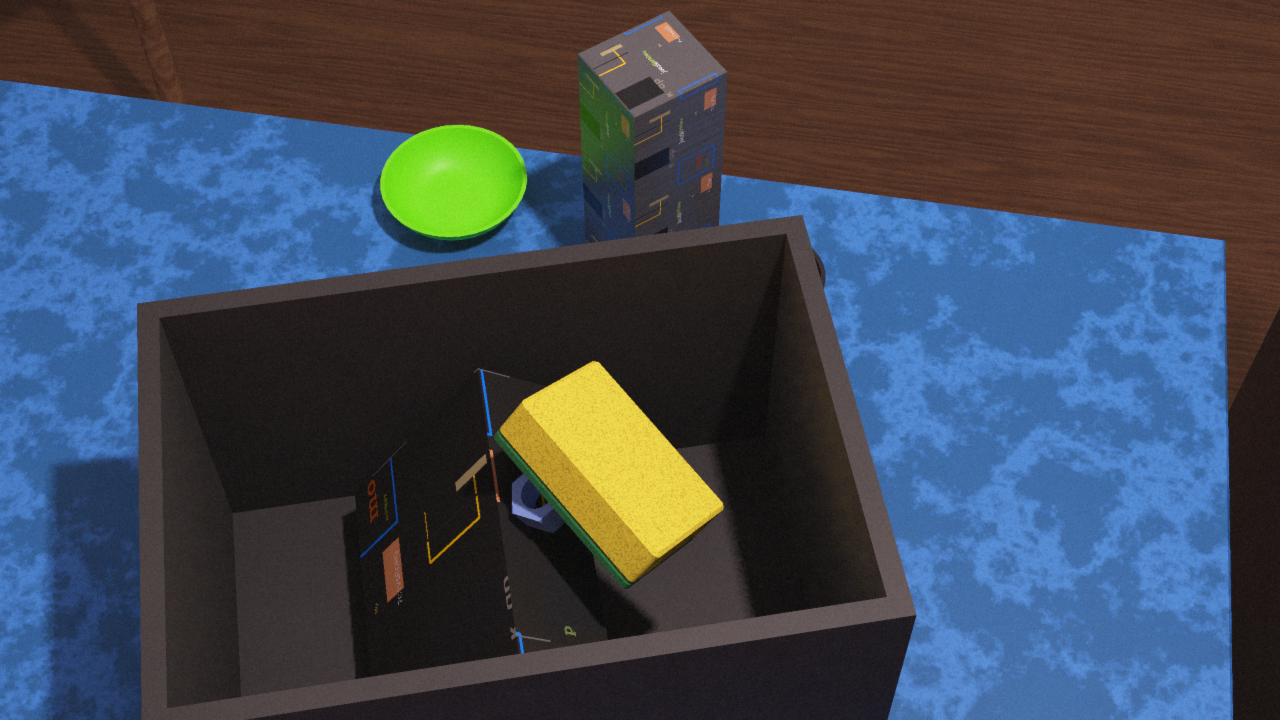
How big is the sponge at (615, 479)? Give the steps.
Real size ≈ 11.2 cm
Opposite edges: (539, 391), (676, 550)
Size in the image = √((676 − 539)² + (550 − 391)²) = 210 px
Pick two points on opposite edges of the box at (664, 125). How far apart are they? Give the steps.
Real size ≈ 9.5 cm
Opposite edges: (581, 129), (724, 123)
Size in the image = √((724 − 581)² + (129 − 123)²) = 143 px
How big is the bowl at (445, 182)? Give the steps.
Real size ≈ 10.6 cm
Opposite edges: (380, 182), (526, 182)
Size in the image = 526 − 380 = 146 px
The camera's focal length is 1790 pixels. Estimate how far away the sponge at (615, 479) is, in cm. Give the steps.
Depth = focal length × real size ÷ size in the image = 1790 × 11.2 ÷ 210 = 95.5 cm
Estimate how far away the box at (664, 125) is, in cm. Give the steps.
Depth = focal length × real size ÷ size in the image = 1790 × 9.5 ÷ 143 = 118.9 cm
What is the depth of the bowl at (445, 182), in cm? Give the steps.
Depth = focal length × real size ÷ size in the image = 1790 × 10.6 ÷ 146 = 130.0 cm
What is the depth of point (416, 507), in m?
1.069
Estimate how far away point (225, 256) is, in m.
1.297
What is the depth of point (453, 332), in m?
1.050
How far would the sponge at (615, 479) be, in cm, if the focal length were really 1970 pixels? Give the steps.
Depth = focal length × real size ÷ size in the image = 1970 × 11.2 ÷ 210 = 105.1 cm
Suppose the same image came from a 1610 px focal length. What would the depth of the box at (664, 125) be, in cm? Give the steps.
Depth = focal length × real size ÷ size in the image = 1610 × 9.5 ÷ 143 = 107.0 cm
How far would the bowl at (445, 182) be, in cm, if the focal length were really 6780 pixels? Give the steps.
Depth = focal length × real size ÷ size in the image = 6780 × 10.6 ÷ 146 = 492.2 cm
